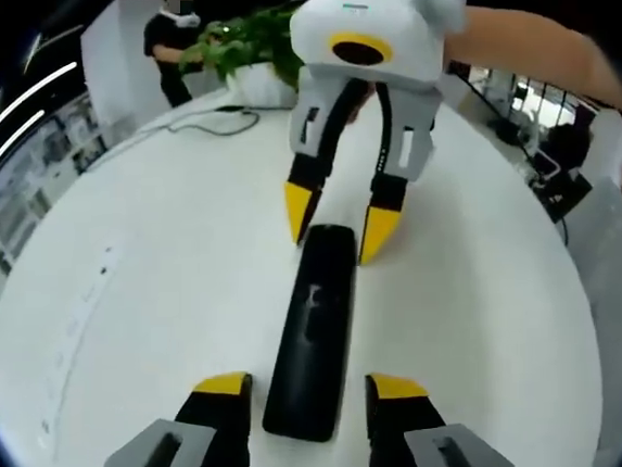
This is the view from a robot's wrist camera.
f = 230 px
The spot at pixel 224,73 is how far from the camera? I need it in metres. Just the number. 0.421
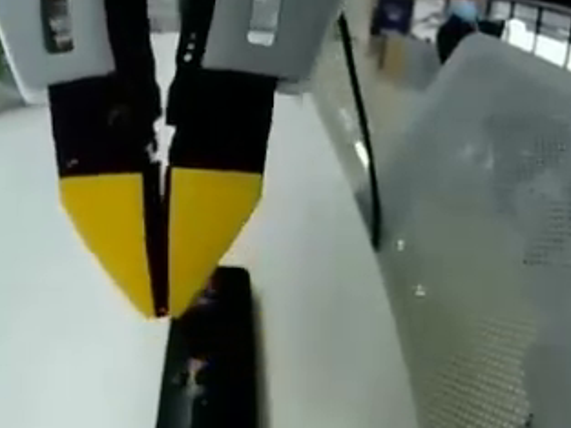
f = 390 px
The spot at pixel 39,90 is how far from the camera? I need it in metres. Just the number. 0.071
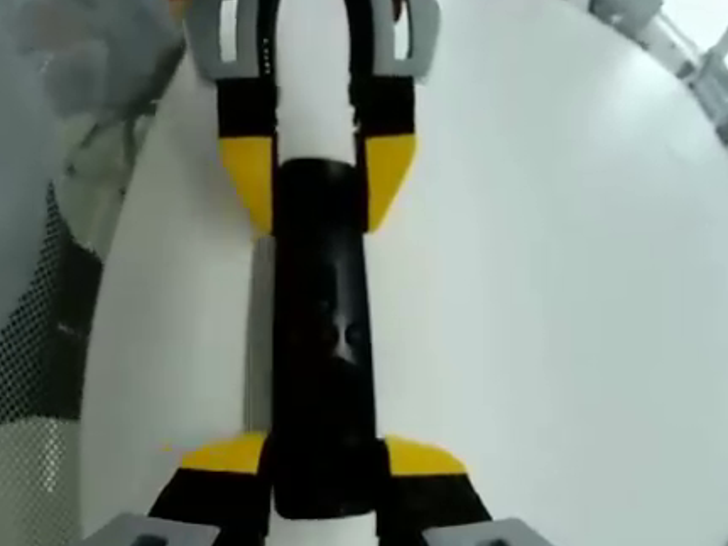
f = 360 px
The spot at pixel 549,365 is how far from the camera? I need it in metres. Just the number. 0.176
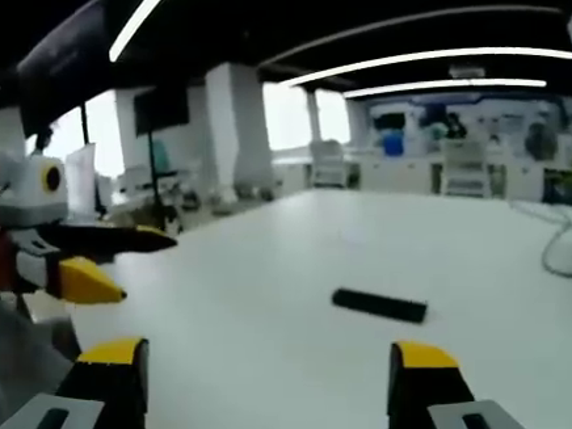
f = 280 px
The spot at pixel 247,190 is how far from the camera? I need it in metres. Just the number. 2.577
